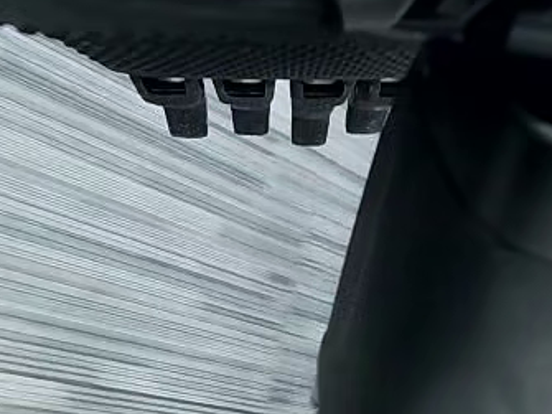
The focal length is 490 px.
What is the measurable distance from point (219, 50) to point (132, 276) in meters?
0.600

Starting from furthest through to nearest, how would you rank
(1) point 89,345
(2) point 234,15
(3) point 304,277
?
(3) point 304,277, (1) point 89,345, (2) point 234,15

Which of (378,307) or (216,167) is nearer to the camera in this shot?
(378,307)

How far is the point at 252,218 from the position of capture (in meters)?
0.747

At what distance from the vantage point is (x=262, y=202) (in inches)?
29.93

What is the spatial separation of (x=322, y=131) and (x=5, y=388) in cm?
53.5

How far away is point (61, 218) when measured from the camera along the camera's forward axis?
1.930 feet

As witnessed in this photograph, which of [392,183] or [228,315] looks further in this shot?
[228,315]

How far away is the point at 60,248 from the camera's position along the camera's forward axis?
584 millimetres

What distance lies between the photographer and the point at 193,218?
2.261 ft

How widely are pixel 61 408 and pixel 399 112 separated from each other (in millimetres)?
624

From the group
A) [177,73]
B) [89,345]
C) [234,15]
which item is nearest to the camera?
[234,15]

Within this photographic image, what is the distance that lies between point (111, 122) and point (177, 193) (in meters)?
0.124

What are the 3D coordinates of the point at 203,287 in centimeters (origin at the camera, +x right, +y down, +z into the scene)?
(-10.1, 11.2, 68.9)

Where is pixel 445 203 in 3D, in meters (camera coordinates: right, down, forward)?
(0.019, 0.000, 0.055)

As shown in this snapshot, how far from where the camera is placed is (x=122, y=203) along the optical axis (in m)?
0.633

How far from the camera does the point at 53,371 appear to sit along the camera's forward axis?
57.3 cm

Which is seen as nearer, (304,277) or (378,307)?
(378,307)

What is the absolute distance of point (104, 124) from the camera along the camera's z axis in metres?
0.627

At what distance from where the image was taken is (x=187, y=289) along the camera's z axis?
0.675 metres

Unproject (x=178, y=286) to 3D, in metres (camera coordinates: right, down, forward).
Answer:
(-0.131, 0.106, 0.669)
